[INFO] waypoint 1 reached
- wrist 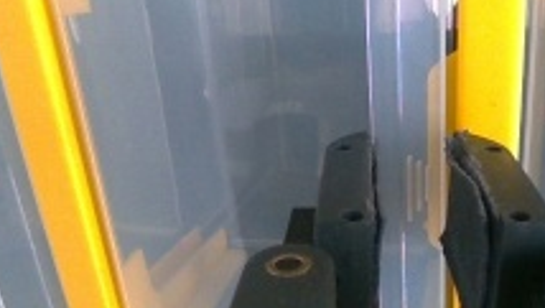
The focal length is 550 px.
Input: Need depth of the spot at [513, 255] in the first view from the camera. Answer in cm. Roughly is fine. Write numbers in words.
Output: Seven centimetres.
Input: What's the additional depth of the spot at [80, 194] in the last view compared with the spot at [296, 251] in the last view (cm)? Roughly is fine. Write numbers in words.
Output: Five centimetres.
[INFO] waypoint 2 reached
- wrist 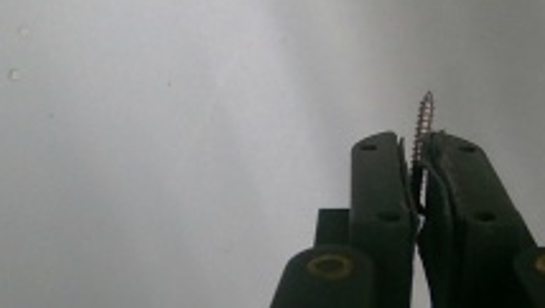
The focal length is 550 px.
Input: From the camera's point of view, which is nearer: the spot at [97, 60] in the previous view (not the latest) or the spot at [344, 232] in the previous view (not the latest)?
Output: The spot at [344, 232] in the previous view (not the latest).
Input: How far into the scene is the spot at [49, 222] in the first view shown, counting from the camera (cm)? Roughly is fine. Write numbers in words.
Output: Fourteen centimetres.
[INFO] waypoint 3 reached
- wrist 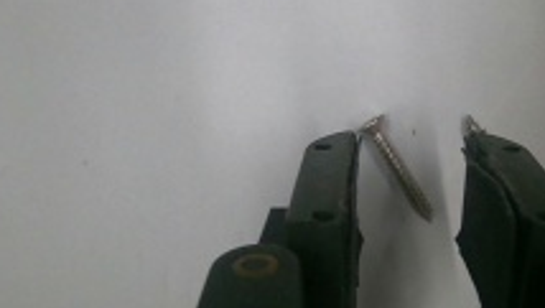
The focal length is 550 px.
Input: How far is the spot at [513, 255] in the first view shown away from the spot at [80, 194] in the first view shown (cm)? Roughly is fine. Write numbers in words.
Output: Ten centimetres.
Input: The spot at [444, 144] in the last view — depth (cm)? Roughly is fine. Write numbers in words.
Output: Eleven centimetres.
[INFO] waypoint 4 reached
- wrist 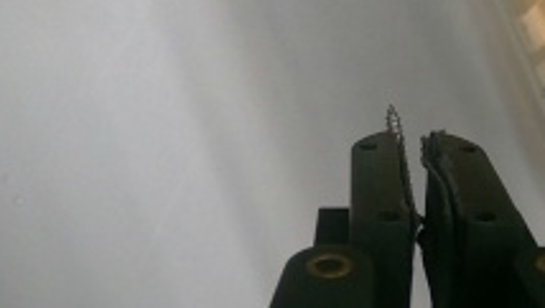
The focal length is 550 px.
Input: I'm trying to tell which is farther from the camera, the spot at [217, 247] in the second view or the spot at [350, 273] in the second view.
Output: The spot at [217, 247] in the second view.
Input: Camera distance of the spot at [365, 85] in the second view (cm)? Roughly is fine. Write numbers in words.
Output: Nineteen centimetres.
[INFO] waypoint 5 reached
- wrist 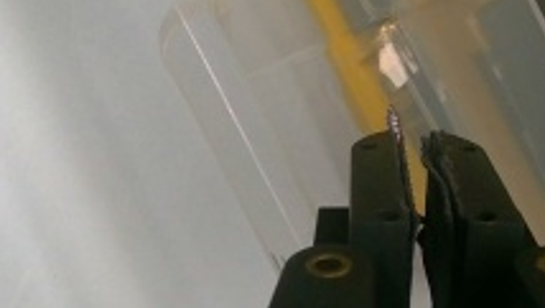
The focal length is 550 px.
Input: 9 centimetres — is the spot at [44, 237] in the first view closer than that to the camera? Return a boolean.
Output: False
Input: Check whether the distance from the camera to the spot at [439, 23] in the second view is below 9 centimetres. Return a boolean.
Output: False
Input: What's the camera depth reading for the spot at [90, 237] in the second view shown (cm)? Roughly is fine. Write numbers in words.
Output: Twenty centimetres.
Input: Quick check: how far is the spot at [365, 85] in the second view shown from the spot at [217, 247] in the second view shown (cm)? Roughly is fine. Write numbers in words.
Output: Eight centimetres.
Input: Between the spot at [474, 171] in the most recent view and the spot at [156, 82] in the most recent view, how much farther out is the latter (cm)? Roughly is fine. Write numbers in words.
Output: Twenty-two centimetres.
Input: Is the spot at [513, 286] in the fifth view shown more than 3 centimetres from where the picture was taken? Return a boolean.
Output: True
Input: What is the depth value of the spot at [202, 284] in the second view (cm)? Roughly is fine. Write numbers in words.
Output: Twenty centimetres.
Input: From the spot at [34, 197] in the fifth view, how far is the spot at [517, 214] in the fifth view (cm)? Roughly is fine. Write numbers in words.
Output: Twenty-seven centimetres.
